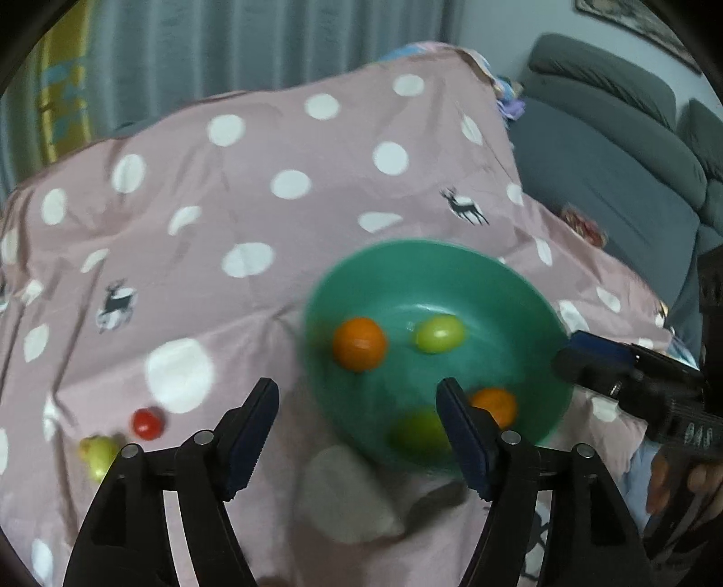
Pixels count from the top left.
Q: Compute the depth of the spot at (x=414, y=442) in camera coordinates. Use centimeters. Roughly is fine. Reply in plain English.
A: Close to 17 cm.
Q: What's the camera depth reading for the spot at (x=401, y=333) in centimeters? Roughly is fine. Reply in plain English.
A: The spot at (x=401, y=333) sits about 27 cm away.
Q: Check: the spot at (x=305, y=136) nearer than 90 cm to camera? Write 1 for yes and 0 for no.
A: 1
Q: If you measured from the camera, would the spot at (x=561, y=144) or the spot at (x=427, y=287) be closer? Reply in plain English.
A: Pretty sure it's the spot at (x=427, y=287).
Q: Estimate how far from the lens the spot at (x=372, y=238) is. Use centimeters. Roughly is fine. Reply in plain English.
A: Close to 38 cm.
